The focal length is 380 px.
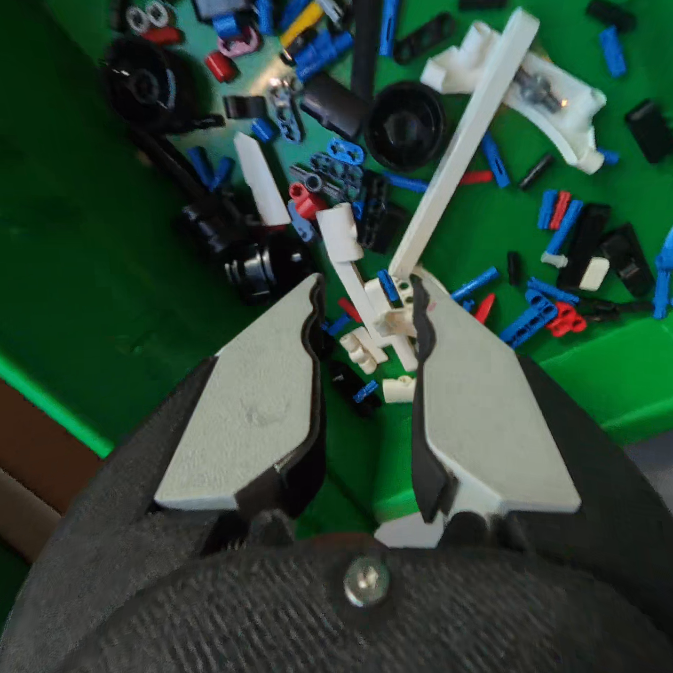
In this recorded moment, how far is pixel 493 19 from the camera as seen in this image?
12.3cm

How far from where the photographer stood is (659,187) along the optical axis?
13.9 centimetres

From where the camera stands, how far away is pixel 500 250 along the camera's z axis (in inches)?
6.44

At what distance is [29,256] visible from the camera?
0.384 ft

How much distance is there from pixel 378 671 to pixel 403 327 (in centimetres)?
14.8

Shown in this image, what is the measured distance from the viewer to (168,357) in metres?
0.138

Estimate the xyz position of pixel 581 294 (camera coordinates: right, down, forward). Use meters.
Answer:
(0.117, -0.020, 0.168)

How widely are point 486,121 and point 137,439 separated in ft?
0.472

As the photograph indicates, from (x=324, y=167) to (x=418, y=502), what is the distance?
0.134m

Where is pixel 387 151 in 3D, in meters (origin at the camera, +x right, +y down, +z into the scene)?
(0.020, -0.072, 0.141)

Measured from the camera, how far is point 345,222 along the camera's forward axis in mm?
160

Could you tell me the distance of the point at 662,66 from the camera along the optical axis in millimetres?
113

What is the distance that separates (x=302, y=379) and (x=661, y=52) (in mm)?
156

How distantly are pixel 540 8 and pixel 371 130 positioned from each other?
70 millimetres

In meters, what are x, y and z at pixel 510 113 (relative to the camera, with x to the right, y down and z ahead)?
(0.068, -0.087, 0.136)

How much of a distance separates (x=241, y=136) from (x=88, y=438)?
0.389 ft

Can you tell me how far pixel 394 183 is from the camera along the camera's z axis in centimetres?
15.2

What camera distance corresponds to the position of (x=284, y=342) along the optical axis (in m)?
0.100
